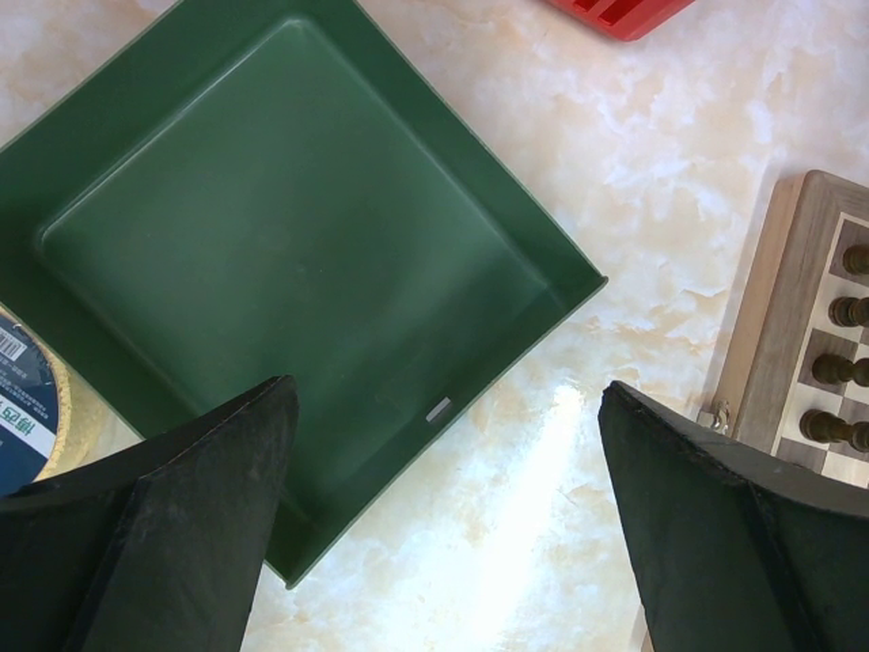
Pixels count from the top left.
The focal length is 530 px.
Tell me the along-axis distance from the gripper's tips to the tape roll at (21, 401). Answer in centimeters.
3.3 centimeters

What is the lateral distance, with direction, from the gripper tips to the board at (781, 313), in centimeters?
right 18.0 centimeters

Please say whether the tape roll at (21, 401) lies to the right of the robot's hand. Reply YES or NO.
NO

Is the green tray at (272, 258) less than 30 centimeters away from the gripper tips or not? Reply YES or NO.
YES

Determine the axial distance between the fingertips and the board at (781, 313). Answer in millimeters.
107 millimeters

